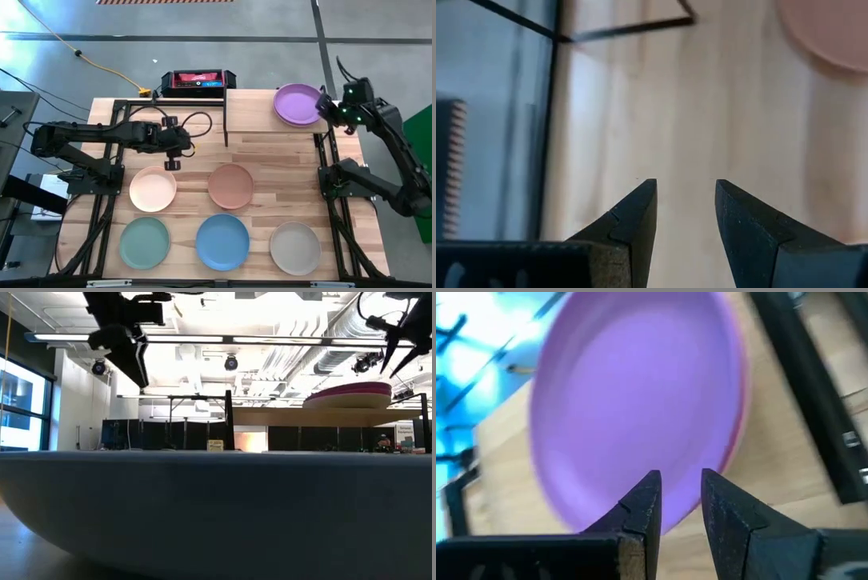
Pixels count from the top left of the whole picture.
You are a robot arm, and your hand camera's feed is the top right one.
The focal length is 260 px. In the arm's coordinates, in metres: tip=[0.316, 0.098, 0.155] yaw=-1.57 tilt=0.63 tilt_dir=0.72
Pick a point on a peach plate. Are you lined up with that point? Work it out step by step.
Peach plate: pixel (864, 29)
Where the gripper would land if lowered vertically: (749, 181)
Offset right in the image ≈ 0.104 m
Offset up in the image ≈ 0.132 m
Image right, in the arm's axes = (cos(yaw), sin(yaw)) = (cos(-1.57), sin(-1.57)) = (0.001, -1.000)
Image up, in the arm's axes = (-sin(yaw), cos(yaw)) = (1.000, 0.001)
Move = offset right * image right + offset up * image up = 0.104 * (0.001, -1.000) + 0.132 * (1.000, 0.001) = (0.132, -0.104) m
Goal = tip + move = (0.316, 0.098) + (0.132, -0.104) = (0.448, -0.006) m
Distance to move = sqrt(0.132^2 + (-0.104)^2) = 0.168 m
Lined up (within 0.02 m)? 0.168 >= 0.02, so no
